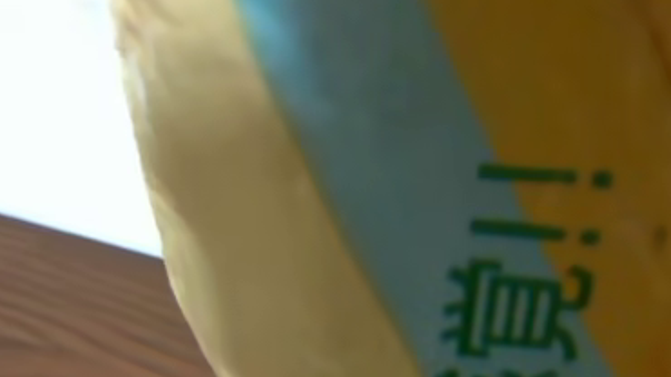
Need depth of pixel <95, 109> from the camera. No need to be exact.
Roughly 27 cm.

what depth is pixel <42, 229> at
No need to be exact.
Roughly 36 cm.

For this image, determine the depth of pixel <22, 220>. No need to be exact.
Roughly 36 cm.

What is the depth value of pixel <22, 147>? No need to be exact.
Roughly 31 cm.

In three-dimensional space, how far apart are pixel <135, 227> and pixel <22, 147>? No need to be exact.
Roughly 6 cm.

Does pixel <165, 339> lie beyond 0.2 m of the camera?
Yes.

